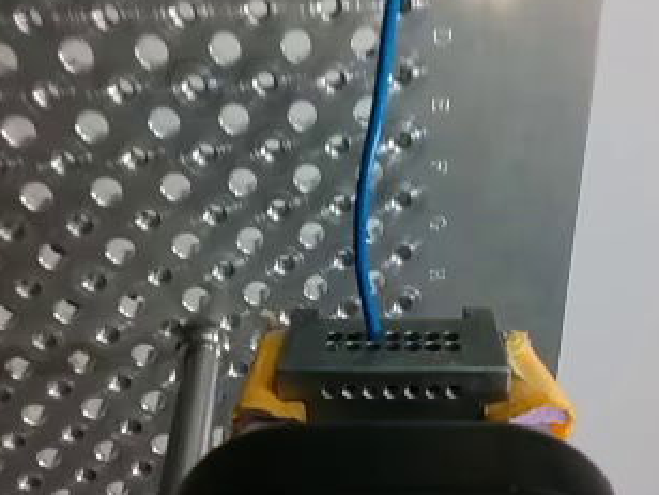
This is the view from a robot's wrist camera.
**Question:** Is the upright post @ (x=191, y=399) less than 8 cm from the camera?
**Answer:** no

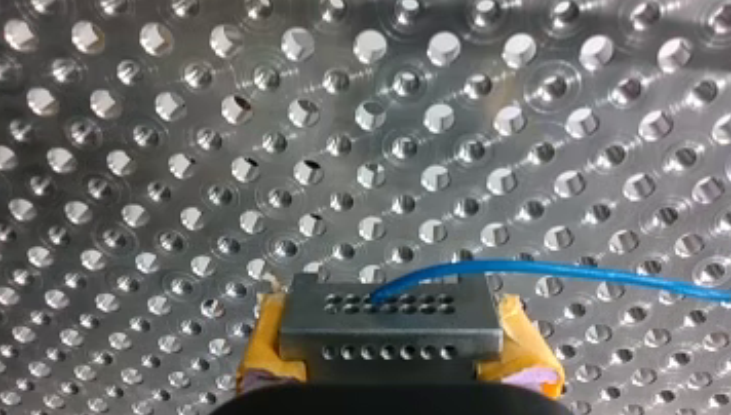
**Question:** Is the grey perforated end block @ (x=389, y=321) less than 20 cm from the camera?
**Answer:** yes

